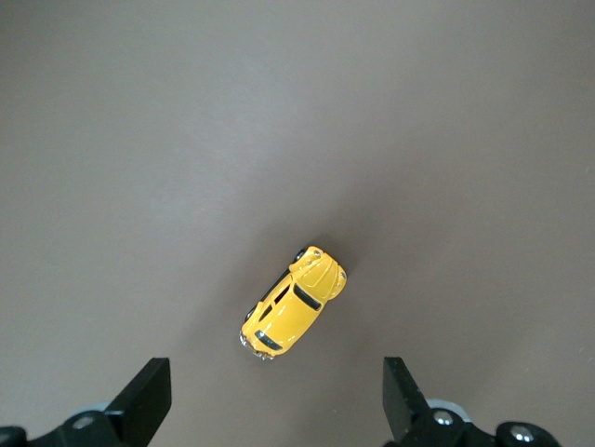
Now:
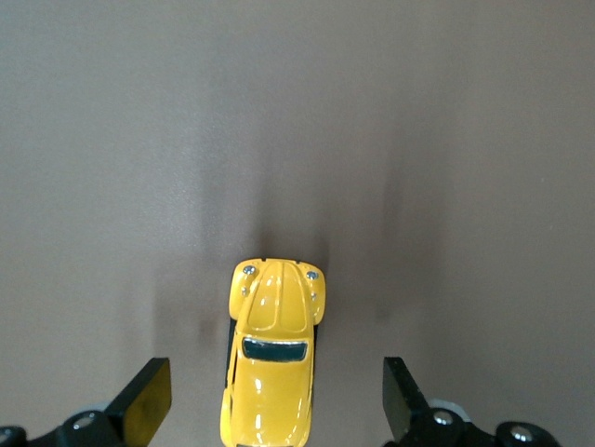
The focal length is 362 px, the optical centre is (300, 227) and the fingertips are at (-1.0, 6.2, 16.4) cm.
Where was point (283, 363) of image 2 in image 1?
[308, 306]
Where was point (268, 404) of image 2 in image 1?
[286, 320]
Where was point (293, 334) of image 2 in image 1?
[318, 297]
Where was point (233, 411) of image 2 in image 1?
[268, 315]
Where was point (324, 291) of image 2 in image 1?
[343, 286]
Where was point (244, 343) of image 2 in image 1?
[295, 285]
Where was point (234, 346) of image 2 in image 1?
[285, 283]
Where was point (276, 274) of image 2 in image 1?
[328, 264]
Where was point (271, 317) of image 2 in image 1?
[313, 282]
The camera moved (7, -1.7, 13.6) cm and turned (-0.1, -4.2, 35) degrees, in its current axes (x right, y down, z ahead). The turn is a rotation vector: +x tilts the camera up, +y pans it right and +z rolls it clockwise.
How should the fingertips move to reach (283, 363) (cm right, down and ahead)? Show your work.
Same point in image 1: (308, 306)
Lens distortion: small
Corrected for the turn = (308, 306) rotated by (0.1, 4.2, -35) degrees = (377, 279)
Shift in x = 377 - 283 = 94 px
Pixels from centre = 377 - 300 = 77 px
Depth = (focal length * move right - pixels from centre * move ahead) / shift = (362 * 7 - 77 * 13.6) / 94 = (2534 - 1047.2) / 94 = 1486.8 / 94 = 15.8 cm
Right of the camera = (x - centre x) * depth / focal length = (283 - 300) * 15.8 / 362 = -0.7 cm
Down from the camera = (y - centre y) * depth / focal length = (363 - 227) * 15.8 / 362 = 5.9 cm
From the fingertips = (right, down, depth) - fingertips = (-0.7, 5.9, 15.8) - (-1.0, 6.2, 16.4) = (0.3, -0.3, -0.6) cm
Between the fingers? yes
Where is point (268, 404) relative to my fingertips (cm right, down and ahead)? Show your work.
Same point in image 1: (286, 320)
Lens distortion: small
Corrected for the turn = (286, 320) rotated by (0.1, 4.2, -35) degrees = (367, 303)
Shift in y = 303 - 404 = -101 px
Pixels from centre = 303 - 227 = 76 px
Depth = (focal length * move down - pixels from centre * move ahead) / shift = (362 * (-1.7) - 76 * 13.6) / (-101) = (-615.4 - 1033.6) / (-101) = -1649 / (-101) = 16.3 cm
Right of the camera = (x - centre x) * depth / focal length = (268 - 300) * 16.3 / 362 = -1.4 cm
Down from the camera = (y - centre y) * depth / focal length = (404 - 227) * 16.3 / 362 = 8.0 cm
From the fingertips = (right, down, depth) - fingertips = (-1.4, 8.0, 16.3) - (-1.0, 6.2, 16.4) = (-0.4, 1.8, -0.1) cm
Between the fingers? maybe
